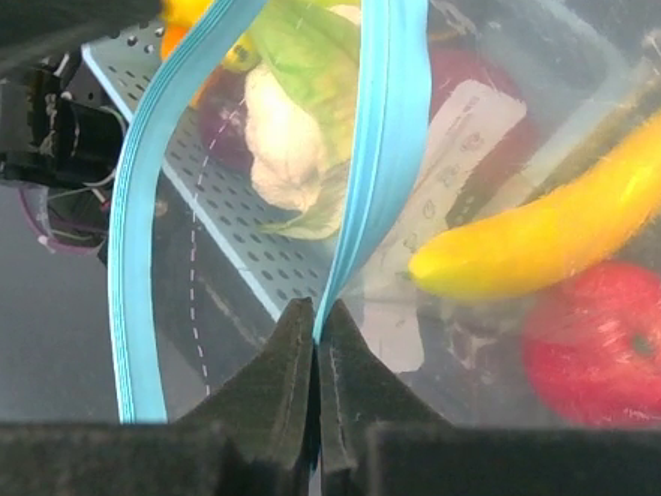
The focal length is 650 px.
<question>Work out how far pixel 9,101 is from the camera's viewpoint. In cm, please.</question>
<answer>41.5 centimeters</answer>
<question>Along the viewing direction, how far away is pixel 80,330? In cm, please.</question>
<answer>54.8 centimeters</answer>
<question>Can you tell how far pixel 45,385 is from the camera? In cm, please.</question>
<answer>56.8 centimeters</answer>
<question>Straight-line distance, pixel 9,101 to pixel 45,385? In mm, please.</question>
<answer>267 millimeters</answer>
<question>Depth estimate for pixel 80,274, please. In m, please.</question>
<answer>0.551 meters</answer>
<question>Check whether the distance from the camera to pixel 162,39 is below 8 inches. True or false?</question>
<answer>False</answer>
